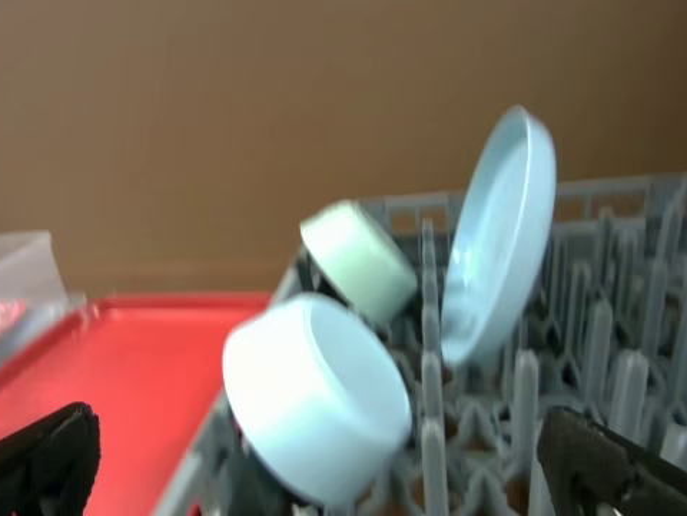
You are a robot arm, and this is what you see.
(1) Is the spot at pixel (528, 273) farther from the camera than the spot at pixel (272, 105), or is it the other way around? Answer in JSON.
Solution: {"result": "spot at pixel (272, 105)"}
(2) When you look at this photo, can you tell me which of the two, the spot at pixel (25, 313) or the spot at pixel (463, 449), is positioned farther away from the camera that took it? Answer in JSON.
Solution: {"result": "spot at pixel (25, 313)"}
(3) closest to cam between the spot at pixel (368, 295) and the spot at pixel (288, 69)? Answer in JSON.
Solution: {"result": "spot at pixel (368, 295)"}
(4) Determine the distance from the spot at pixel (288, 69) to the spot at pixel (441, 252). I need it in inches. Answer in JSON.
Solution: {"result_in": 11.3}
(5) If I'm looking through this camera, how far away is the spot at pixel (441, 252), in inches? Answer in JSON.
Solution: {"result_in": 20.4}
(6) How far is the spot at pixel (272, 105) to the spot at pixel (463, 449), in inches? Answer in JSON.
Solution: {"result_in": 17.7}
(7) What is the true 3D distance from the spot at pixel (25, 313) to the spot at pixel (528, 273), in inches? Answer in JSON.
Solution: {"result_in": 21.7}
